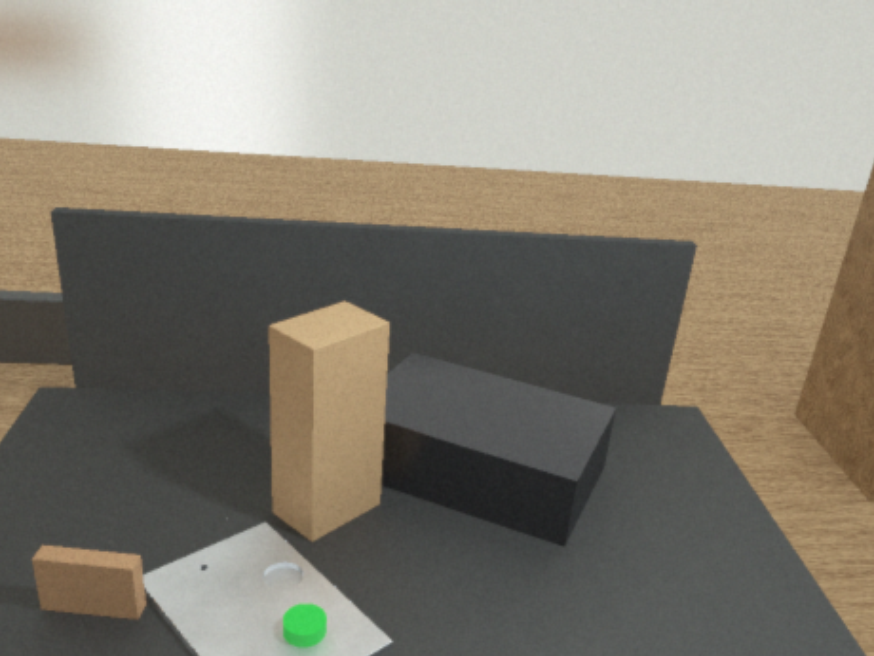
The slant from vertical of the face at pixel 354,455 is 0°.
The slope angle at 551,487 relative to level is 90°.
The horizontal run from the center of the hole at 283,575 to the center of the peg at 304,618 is 0.068 m.
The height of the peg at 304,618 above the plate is 0.013 m.
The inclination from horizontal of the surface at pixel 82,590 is 90°.
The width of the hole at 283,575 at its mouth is 0.035 m.
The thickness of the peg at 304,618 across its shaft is 0.035 m.
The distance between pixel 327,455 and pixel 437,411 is 0.148 m.
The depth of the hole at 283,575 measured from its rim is 0.006 m.
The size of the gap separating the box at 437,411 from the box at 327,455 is 0.009 m.
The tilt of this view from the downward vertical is 65°.
